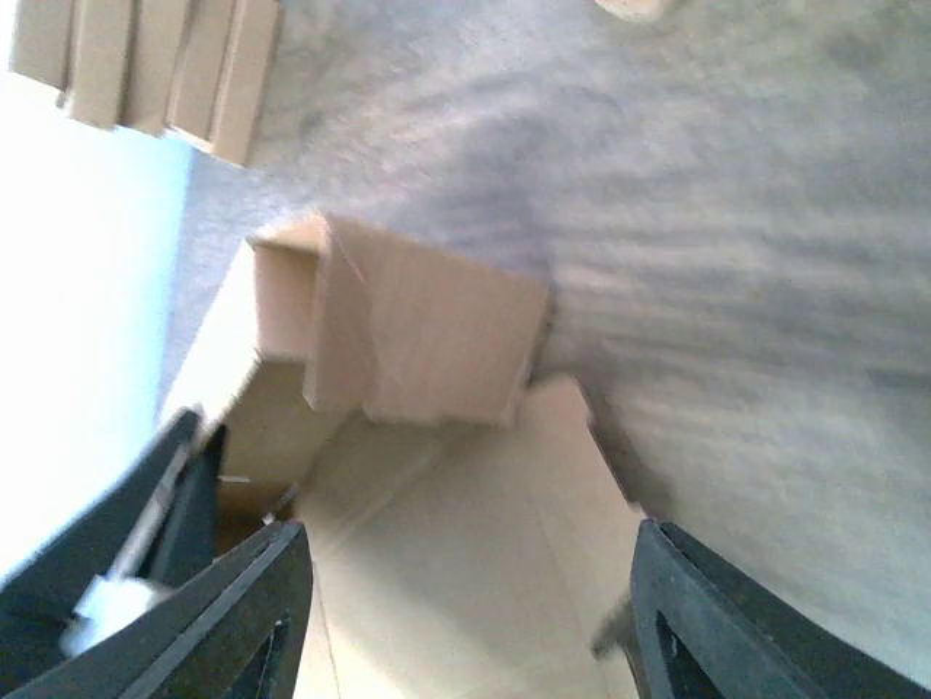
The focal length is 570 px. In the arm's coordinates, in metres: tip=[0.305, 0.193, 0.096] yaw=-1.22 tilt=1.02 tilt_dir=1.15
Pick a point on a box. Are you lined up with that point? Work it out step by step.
Box: at (338, 319)
Where the gripper would land if it went straight down: (719, 521)
Gap right in the picture ≈ -0.062 m
Gap up in the picture ≈ 0.054 m
Picture right, in the arm's axes = (cos(yaw), sin(yaw)) = (cos(-1.22), sin(-1.22)) = (0.344, -0.939)
Picture up, in the arm's axes = (-sin(yaw), cos(yaw)) = (0.939, 0.344)
Move = gap right * picture right + gap up * picture up = -0.062 * (0.344, -0.939) + 0.054 * (0.939, 0.344) = (0.029, 0.077) m
Target = tip + move = (0.305, 0.193) + (0.029, 0.077) = (0.334, 0.270) m
Length of the move = sqrt(0.029^2 + 0.077^2) = 0.082 m
Lined up (within 0.02 m)? 0.082 >= 0.02, so no
